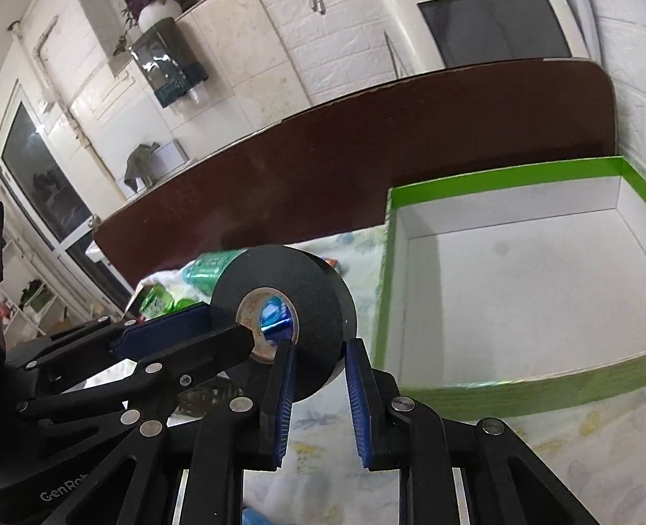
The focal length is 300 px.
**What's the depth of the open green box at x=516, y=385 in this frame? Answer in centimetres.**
About 12.1 centimetres from the camera.

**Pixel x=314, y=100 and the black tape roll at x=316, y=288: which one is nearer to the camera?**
Pretty sure it's the black tape roll at x=316, y=288.

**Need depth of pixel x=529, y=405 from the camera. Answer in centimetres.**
The camera is 13.8 centimetres from pixel x=529, y=405.

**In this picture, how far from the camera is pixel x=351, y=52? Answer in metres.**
Maybe 0.636 metres.

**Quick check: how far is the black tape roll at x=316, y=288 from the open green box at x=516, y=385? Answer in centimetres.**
They're about 11.5 centimetres apart.

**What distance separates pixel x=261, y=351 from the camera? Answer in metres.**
The depth is 0.142 metres.

